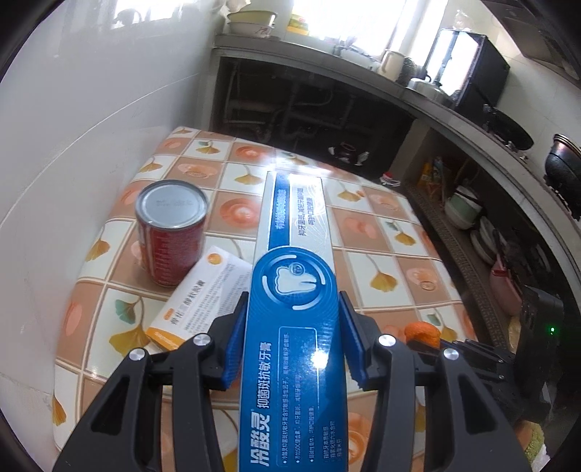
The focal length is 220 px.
I need to know which is nearer the camera, the yellow-and-white carton at (x=200, y=298) or the long blue toothpaste box at (x=296, y=298). Answer in JSON.
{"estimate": "long blue toothpaste box"}
Estimate depth: the spot at pixel (x=370, y=162). Use centimetres. No need to be exact. Answer in JSON.
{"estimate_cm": 131}
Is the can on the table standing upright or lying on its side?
The can is standing upright.
Tell me if the red tin can at (x=171, y=232) is farther away than the spot at pixel (x=225, y=58). Answer in JSON.
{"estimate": false}
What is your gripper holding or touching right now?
My gripper is holding a long blue box with white Chinese writing on it.
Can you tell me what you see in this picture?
A black gripper holds a long blue box over a tile-patterned surface with a can, a pale yellow-and-white pack and a small orange item, while pots and bowls sit on counters and shelves around it.
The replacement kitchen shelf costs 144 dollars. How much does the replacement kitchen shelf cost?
The replacement kitchen shelf costs 144 dollars.
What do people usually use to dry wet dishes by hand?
A dish towel
distance from camera to the spot at pixel (x=432, y=178), in centimetres? No need to be exact. Answer in JSON.
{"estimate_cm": 93}
